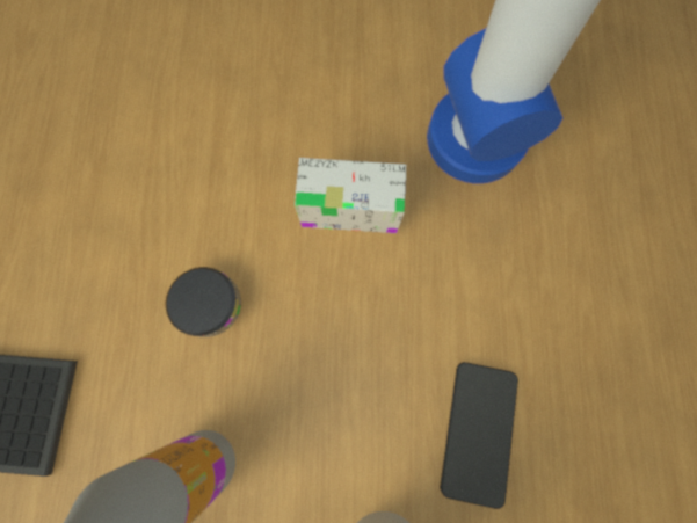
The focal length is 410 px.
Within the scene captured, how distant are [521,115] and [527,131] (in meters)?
0.05

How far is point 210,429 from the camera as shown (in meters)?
0.49

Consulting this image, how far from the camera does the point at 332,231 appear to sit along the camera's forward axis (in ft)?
1.82

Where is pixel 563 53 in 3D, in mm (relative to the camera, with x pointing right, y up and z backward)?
(194, 188, -375)

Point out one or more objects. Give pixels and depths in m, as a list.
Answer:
- phone [479, 435]: 0.486 m
- box [350, 195]: 0.478 m
- can [203, 302]: 0.496 m

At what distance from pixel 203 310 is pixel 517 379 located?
15.33 inches

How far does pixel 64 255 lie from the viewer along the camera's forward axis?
0.55 metres

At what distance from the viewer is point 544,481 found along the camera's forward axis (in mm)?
482

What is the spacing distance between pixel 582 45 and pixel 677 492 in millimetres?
611

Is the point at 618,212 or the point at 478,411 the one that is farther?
the point at 618,212

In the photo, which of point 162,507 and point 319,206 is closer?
point 162,507

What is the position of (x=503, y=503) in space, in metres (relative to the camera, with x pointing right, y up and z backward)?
(0.177, -0.277, -0.470)

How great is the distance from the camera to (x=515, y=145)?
49.6 centimetres

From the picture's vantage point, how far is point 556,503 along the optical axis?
0.48m

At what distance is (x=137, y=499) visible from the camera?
0.965ft

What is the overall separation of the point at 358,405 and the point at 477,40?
0.44 meters

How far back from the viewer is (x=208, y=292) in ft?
1.64

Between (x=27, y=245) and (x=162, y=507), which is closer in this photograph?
(x=162, y=507)
